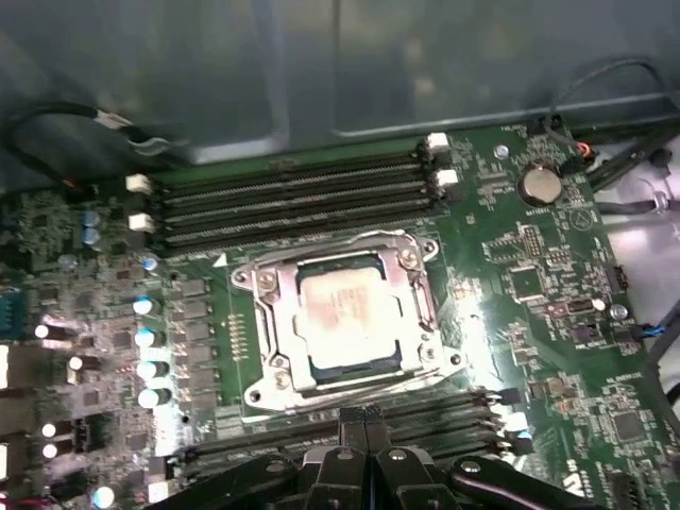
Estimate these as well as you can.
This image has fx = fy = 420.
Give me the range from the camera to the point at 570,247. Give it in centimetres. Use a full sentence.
Measured from the camera, the point at 570,247 is 21.7 cm away.
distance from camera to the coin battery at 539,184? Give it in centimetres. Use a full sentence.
The coin battery at 539,184 appears at a camera distance of 21.9 cm.
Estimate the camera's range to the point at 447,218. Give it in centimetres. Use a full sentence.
The distance between the lens and the point at 447,218 is 21.8 cm.
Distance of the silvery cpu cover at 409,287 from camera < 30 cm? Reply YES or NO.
YES.
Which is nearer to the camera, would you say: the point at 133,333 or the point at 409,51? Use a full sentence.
Of the point at 133,333 and the point at 409,51, the one in front from the camera's view is the point at 409,51.
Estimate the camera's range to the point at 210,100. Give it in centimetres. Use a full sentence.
The z-distance from the camera to the point at 210,100 is 17.8 cm.
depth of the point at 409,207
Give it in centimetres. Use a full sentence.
The point at 409,207 is at a depth of 21.4 cm.
